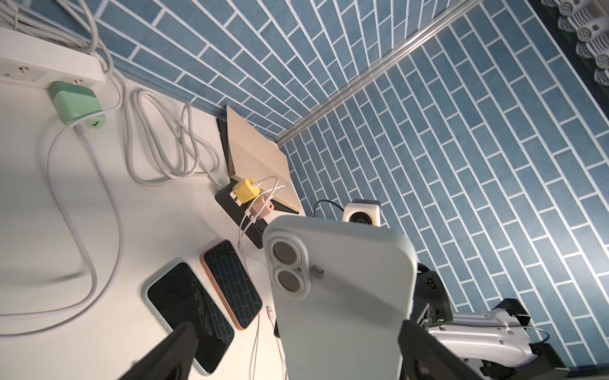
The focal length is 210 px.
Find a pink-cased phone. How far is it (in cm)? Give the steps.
Position in the image: (232, 282)
Edge pixels: (213, 247), (252, 320)
Span in the image = √((252 − 213)² + (320 − 247)²) = 83 px
Real span ≈ 14.4 cm
Depth = focal length × real span ÷ span in the image = 210 × 14.4 ÷ 83 = 36.4 cm
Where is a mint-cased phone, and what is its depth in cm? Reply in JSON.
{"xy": [188, 313], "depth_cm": 30.7}
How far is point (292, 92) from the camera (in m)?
0.683
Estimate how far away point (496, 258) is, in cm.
63.6
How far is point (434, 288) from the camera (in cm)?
25.6
